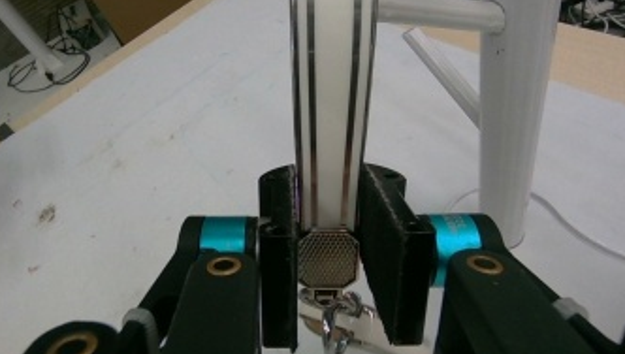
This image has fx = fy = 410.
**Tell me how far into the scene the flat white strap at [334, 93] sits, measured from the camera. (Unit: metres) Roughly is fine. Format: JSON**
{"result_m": 0.08}

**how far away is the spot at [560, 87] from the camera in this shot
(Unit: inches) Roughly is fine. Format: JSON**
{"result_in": 11}

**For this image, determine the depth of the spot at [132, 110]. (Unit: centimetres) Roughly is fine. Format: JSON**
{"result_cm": 41}

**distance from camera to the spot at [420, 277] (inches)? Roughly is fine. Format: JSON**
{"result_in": 3}

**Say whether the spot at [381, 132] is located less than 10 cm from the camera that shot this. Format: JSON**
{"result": false}

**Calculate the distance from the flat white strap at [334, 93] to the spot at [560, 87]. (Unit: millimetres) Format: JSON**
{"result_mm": 249}

